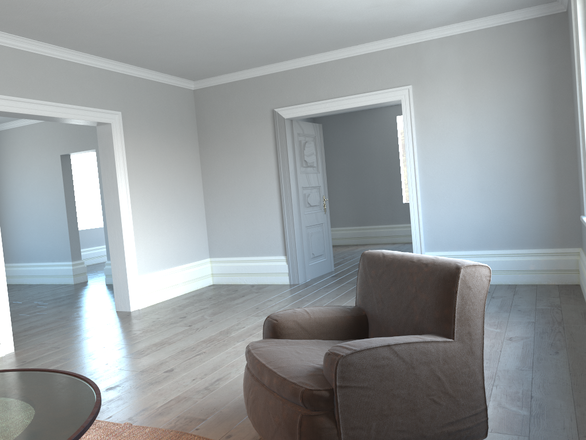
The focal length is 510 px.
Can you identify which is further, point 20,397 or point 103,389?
point 103,389

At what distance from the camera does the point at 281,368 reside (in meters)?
2.02

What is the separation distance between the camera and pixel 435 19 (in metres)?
5.06

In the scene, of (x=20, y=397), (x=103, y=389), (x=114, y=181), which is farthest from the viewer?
(x=114, y=181)

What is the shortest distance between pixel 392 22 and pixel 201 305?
3.56m

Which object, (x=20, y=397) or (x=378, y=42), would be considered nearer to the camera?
(x=20, y=397)

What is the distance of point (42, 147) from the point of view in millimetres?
8269

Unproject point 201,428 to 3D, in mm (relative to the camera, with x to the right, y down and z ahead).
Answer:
(-460, 1066, 2560)

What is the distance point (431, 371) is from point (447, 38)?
172 inches

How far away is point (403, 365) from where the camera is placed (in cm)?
193

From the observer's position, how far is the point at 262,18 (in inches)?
181

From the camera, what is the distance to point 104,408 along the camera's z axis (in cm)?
292

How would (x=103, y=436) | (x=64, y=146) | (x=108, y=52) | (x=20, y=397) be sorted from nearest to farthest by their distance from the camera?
(x=20, y=397) → (x=103, y=436) → (x=108, y=52) → (x=64, y=146)

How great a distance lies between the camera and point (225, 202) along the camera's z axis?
6.79m

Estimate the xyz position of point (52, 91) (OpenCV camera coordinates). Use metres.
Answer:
(-2.31, -1.20, 4.88)

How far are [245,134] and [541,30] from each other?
3520 mm

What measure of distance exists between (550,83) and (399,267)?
12.0 ft

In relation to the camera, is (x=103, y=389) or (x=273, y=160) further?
(x=273, y=160)

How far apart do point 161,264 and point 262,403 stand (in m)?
4.32

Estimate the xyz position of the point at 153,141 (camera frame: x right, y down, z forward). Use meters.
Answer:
(-1.68, -0.91, 6.11)

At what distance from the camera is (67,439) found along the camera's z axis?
1.46m

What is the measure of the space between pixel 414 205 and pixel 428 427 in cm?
389

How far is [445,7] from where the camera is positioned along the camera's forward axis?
4748 millimetres
